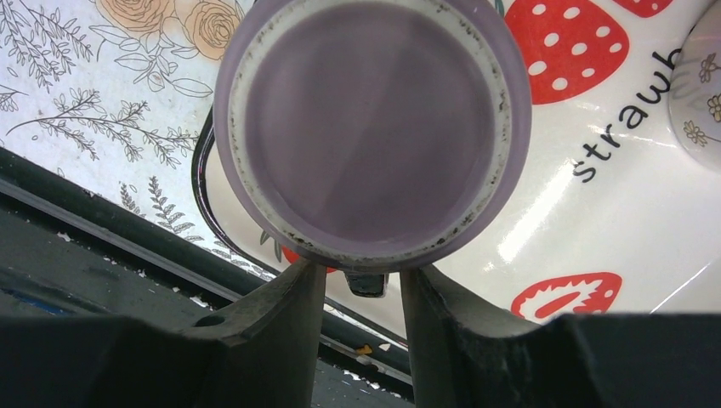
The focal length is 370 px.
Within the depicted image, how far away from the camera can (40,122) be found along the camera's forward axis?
0.196 meters

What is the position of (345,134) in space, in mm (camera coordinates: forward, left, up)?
(92, 5, 18)

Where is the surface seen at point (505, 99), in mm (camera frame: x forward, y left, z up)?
(85, -33, 25)

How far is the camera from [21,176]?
0.213m

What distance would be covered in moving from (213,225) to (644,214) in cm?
21.4

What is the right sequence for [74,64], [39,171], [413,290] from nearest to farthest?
[413,290], [74,64], [39,171]

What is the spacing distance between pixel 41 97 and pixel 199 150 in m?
0.097

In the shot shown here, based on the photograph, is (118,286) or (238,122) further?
(118,286)

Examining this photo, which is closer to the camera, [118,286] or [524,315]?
[524,315]

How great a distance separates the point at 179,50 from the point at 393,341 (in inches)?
7.85

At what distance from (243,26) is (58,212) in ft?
0.696

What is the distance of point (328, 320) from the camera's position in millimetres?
232

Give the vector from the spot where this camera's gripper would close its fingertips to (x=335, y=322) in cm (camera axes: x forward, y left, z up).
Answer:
(8.3, 1.7, -5.4)

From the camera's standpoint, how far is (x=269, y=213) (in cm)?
9.8

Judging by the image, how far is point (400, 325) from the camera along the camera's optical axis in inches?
8.45

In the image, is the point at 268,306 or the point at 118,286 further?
the point at 118,286

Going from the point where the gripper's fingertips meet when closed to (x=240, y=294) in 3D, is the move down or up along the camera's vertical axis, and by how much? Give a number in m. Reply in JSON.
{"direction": "down", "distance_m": 0.036}

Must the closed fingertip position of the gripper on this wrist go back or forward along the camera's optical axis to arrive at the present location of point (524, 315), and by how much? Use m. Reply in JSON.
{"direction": "forward", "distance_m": 0.055}

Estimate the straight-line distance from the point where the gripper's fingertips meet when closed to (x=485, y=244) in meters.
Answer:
0.077

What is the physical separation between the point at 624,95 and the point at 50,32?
0.885 feet

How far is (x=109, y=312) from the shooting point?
0.241m

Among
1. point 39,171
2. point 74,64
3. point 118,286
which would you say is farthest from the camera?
point 118,286

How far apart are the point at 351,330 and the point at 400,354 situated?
0.117 feet

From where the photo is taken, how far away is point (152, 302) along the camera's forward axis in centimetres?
23.4

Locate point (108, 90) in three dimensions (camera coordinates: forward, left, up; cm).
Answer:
(18.5, 13.0, 6.0)

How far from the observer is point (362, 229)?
3.92 inches

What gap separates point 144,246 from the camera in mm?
224
